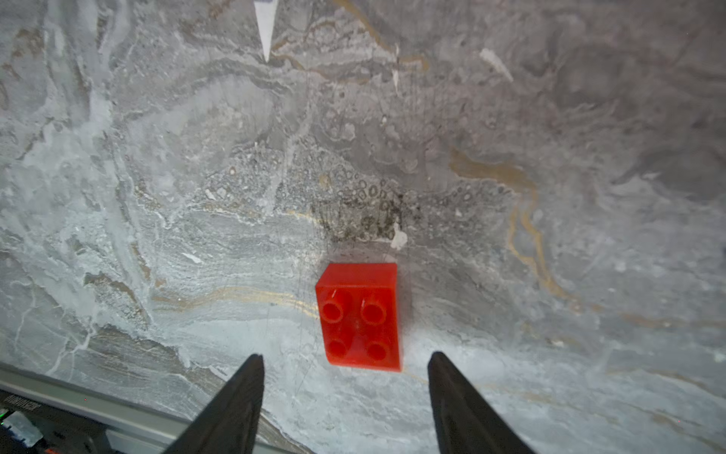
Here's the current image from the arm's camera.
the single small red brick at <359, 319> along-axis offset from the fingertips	1.4 centimeters
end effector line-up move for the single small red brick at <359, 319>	right by 0.4 centimeters, up by 0.9 centimeters
